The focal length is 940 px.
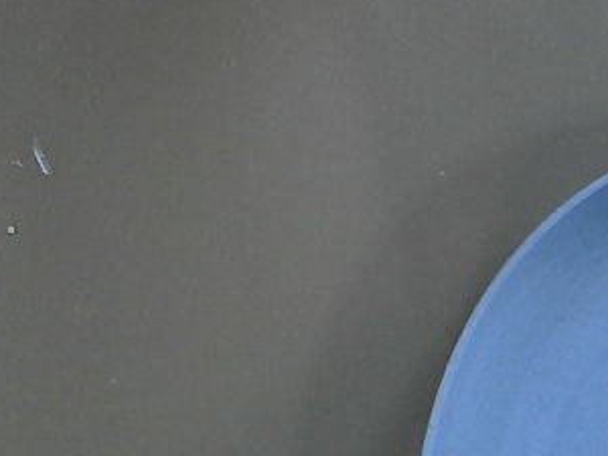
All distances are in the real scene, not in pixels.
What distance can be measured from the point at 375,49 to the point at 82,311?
0.11m

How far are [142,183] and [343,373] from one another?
0.08 m

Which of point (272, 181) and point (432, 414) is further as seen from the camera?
point (272, 181)

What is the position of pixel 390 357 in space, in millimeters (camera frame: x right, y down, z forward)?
(25, 37, 275)

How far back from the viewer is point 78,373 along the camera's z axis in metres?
0.26

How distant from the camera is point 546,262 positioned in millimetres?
266

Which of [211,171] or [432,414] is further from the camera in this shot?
[211,171]

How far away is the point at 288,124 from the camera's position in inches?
10.88

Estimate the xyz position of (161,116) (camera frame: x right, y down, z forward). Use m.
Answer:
(-0.041, -0.032, 0.271)

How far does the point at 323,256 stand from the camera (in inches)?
10.80

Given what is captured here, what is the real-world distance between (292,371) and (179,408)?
32 millimetres

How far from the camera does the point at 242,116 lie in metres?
0.28

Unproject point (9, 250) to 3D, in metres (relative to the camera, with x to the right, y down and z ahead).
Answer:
(-0.079, 0.006, 0.262)

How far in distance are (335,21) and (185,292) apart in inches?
3.61

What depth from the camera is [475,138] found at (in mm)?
284

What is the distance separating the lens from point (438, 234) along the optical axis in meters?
0.28

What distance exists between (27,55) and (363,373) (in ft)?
0.43

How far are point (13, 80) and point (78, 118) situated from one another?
21mm

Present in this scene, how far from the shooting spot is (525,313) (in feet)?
0.88

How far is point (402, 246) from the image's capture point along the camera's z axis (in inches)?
10.94
